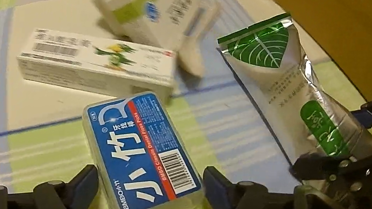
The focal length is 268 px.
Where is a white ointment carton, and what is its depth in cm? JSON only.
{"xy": [92, 61], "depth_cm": 19.9}
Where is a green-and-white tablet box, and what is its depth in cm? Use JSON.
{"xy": [156, 0], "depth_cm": 22.1}
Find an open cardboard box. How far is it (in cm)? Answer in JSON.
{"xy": [353, 7], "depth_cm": 23.8}
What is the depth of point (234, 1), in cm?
33.6
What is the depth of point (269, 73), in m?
0.206
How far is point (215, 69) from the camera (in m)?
0.250
